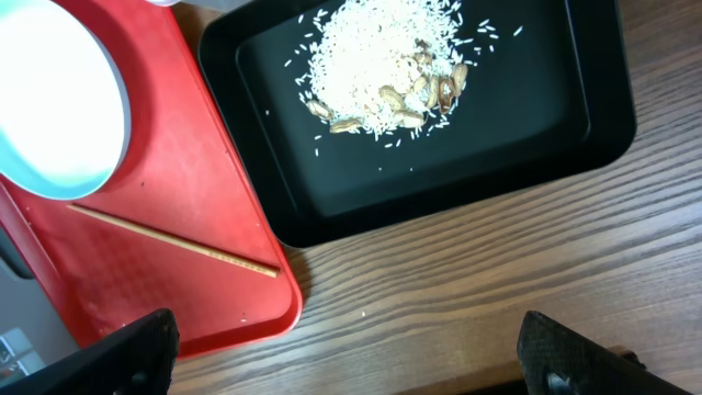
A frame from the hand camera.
In the gripper frame, how far must I translate up or down so I'm aligned with the white plate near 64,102?
Answer:
Up: 0.5 inches.
Is the gap between the fingertips and the black tray near 542,126 smaller than 6 inches? Return a boolean.
Answer:
False
How far from the tips of my gripper is the red tray near 113,274?
Answer:
15.7 inches.
How far back from the lens is the white plate?
Answer:
13.3 inches.
Left of the end effector or right of it, where's the white plate?
Answer:
Left.
